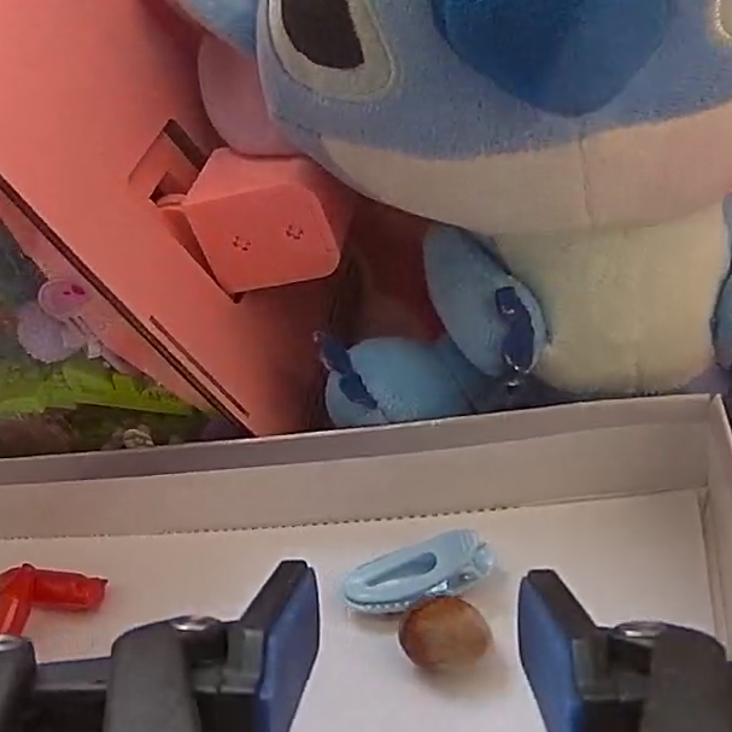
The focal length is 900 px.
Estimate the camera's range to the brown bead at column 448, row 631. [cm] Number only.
20.1
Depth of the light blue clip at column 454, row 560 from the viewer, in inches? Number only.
8.6
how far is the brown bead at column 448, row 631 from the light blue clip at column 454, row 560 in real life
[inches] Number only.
0.8
